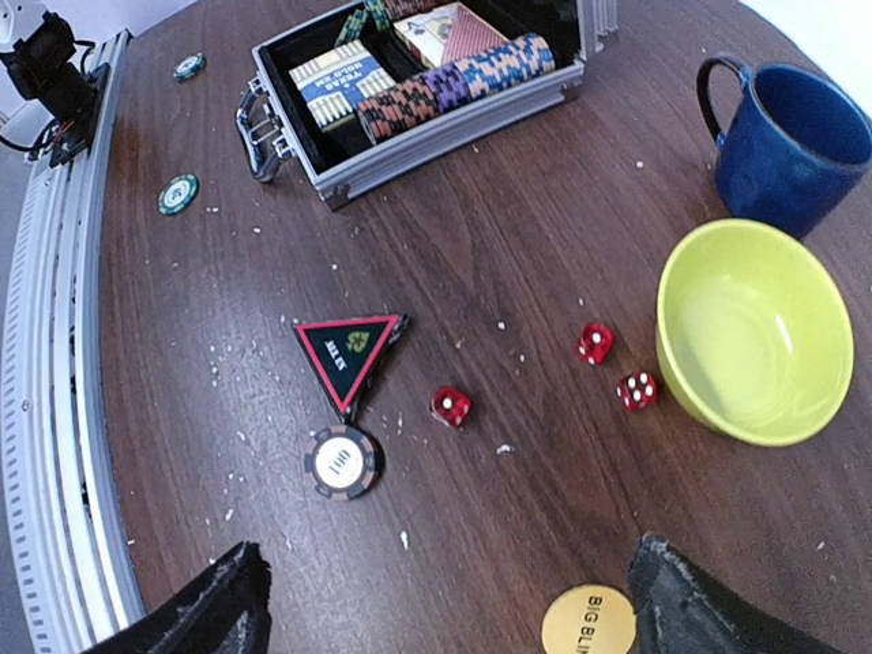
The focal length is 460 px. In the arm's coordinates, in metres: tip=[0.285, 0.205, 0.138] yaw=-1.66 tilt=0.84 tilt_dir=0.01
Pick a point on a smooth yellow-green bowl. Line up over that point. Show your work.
Smooth yellow-green bowl: at (755, 339)
Where the gripper would land: (478, 542)
Offset right in the image ≈ 0.161 m
Offset up in the image ≈ 0.092 m
Image right, in the arm's axes = (cos(yaw), sin(yaw)) = (cos(-1.66), sin(-1.66)) = (-0.089, -0.996)
Image up, in the arm's axes = (-sin(yaw), cos(yaw)) = (0.996, -0.089)
Move = offset right * image right + offset up * image up = 0.161 * (-0.089, -0.996) + 0.092 * (0.996, -0.089) = (0.077, -0.169) m
New position = tip + move = (0.285, 0.205) + (0.077, -0.169) = (0.362, 0.036) m
Length of the move = sqrt(0.077^2 + (-0.169)^2) = 0.186 m
Already lined up (within 0.02 m)? 0.186 >= 0.02, so no
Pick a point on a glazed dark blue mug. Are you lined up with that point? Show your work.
Glazed dark blue mug: at (795, 149)
Where the gripper would land: (478, 542)
Offset right in the image ≈ 0.177 m
Offset up in the image ≈ 0.164 m
Image right, in the arm's axes = (cos(yaw), sin(yaw)) = (cos(-1.66), sin(-1.66)) = (-0.089, -0.996)
Image up, in the arm's axes = (-sin(yaw), cos(yaw)) = (0.996, -0.089)
Move = offset right * image right + offset up * image up = 0.177 * (-0.089, -0.996) + 0.164 * (0.996, -0.089) = (0.148, -0.191) m
New position = tip + move = (0.285, 0.205) + (0.148, -0.191) = (0.433, 0.014) m
Length of the move = sqrt(0.148^2 + (-0.191)^2) = 0.242 m
Lined up (within 0.02 m)? 0.242 >= 0.02, so no
